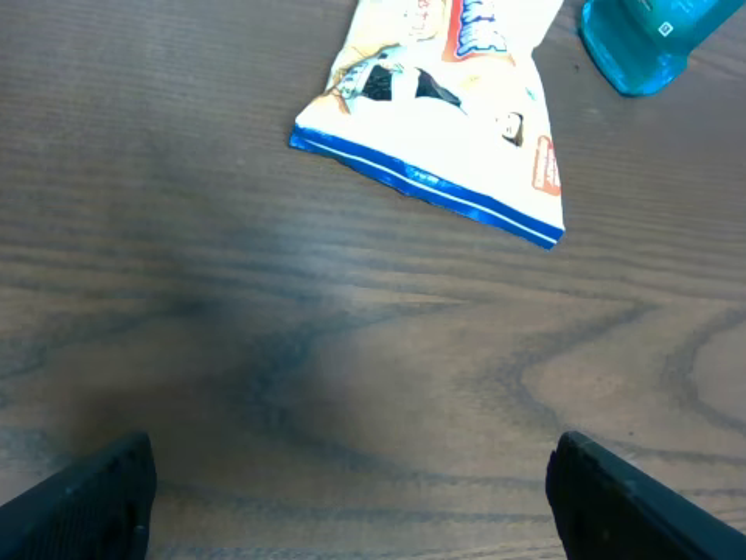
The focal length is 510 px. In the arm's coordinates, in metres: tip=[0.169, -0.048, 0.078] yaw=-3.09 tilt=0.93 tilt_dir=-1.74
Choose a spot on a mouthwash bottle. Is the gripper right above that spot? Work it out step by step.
Mouthwash bottle: at (644, 33)
Where the gripper would land: (269, 486)
Error right in the picture ≈ 0.202 m
Error up in the picture ≈ 0.255 m
Picture right, in the arm's axes = (cos(yaw), sin(yaw)) = (cos(-3.09), sin(-3.09)) = (-0.999, -0.052)
Picture up, in the arm's axes = (-sin(yaw), cos(yaw)) = (0.052, -0.999)
Move = error right · picture right + error up · picture up = 0.202 · (-0.999, -0.052) + 0.255 · (0.052, -0.999) = (-0.189, -0.265) m
Target = tip + move = (0.169, -0.048) + (-0.189, -0.265) = (-0.020, -0.313) m
Distance to move = √((-0.189)² + (-0.265)²) = 0.325 m
Lined up (within 0.02 m)? 0.325 ≥ 0.02, so no
